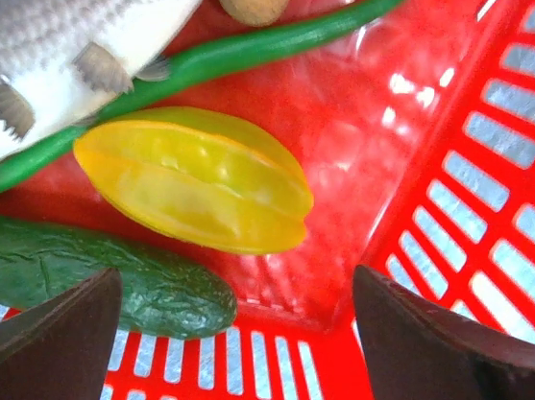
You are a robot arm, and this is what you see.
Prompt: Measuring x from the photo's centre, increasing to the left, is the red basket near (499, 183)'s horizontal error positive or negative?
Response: negative

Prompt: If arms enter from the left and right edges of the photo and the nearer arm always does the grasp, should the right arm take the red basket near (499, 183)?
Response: yes

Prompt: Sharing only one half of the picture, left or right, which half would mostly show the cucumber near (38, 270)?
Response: left

